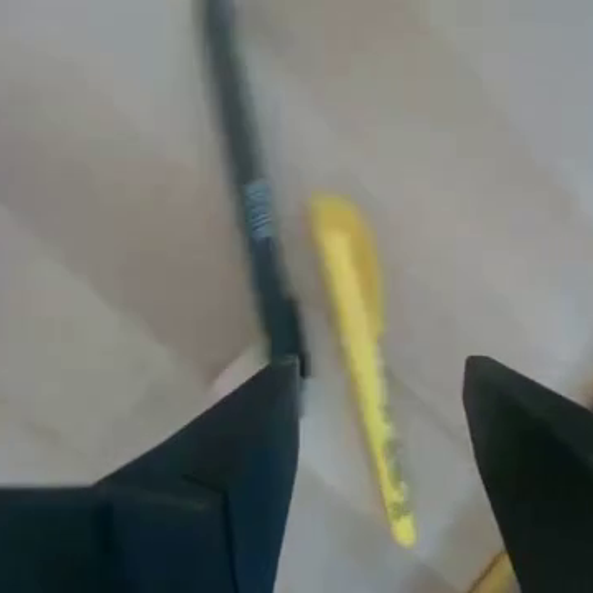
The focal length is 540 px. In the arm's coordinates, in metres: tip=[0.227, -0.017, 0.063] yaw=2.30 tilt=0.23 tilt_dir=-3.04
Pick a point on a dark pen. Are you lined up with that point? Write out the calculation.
Dark pen: pixel (249, 208)
Where the gripper would land: (323, 312)
Gap right in the picture ≈ -0.025 m
Gap up in the picture ≈ 0.035 m
Picture right, in the arm's axes = (cos(yaw), sin(yaw)) = (cos(2.30), sin(2.30)) = (-0.666, 0.746)
Picture up, in the arm's axes = (-sin(yaw), cos(yaw)) = (-0.746, -0.666)
Move = gap right × picture right + gap up × picture up = -0.025 × (-0.666, 0.746) + 0.035 × (-0.746, -0.666) = (-0.009, -0.042) m
New position = tip + move = (0.227, -0.017) + (-0.009, -0.042) = (0.218, -0.059) m
Length of the move = √((-0.009)² + (-0.042)²) = 0.043 m
Lined up (within 0.02 m)? 0.043 ≥ 0.02, so no
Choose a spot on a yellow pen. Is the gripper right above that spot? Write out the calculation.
Yellow pen: pixel (359, 382)
Where the gripper would land: (323, 312)
Gap right in the picture ≈ 0.013 m
Gap up in the picture ≈ -0.026 m
Picture right, in the arm's axes = (cos(yaw), sin(yaw)) = (cos(2.30), sin(2.30)) = (-0.666, 0.746)
Picture up, in the arm's axes = (-sin(yaw), cos(yaw)) = (-0.746, -0.666)
Move = gap right × picture right + gap up × picture up = 0.013 × (-0.666, 0.746) + (-0.026) × (-0.746, -0.666) = (0.011, 0.027) m
New position = tip + move = (0.227, -0.017) + (0.011, 0.027) = (0.238, 0.010) m
Length of the move = √(0.011² + 0.027²) = 0.029 m
Lined up (within 0.02 m)? 0.029 ≥ 0.02, so no
